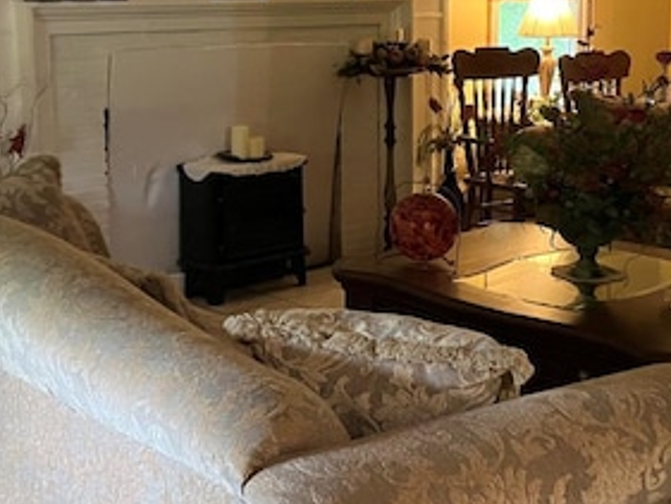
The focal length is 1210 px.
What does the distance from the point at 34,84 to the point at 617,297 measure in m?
2.53

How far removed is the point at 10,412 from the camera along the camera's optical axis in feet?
6.96

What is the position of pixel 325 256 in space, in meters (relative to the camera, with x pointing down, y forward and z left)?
(0.02, 5.96, 0.04)

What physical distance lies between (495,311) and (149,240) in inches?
92.7

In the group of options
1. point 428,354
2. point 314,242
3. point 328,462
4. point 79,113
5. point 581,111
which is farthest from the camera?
point 314,242

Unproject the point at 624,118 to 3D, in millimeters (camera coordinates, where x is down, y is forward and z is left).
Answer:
(-371, 3307, -802)

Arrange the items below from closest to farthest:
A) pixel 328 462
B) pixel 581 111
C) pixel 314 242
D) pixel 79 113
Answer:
pixel 328 462
pixel 581 111
pixel 79 113
pixel 314 242

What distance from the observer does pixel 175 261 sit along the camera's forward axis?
5.35 meters

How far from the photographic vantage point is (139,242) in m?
5.24

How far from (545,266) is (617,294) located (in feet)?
1.22

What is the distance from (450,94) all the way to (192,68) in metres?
1.66

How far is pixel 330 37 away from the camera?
18.8 ft

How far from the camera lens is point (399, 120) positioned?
20.0 feet

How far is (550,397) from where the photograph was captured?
182 cm

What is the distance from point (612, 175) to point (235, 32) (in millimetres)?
2545

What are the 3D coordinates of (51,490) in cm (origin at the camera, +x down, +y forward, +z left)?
(39, 205, 46)

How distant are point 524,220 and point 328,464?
11.7 feet

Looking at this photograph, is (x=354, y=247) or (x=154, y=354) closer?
(x=154, y=354)

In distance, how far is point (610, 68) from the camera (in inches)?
226

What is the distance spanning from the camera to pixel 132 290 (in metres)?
1.99

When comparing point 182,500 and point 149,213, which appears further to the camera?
point 149,213

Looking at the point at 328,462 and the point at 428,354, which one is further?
the point at 428,354

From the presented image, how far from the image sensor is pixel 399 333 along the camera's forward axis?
1982 millimetres
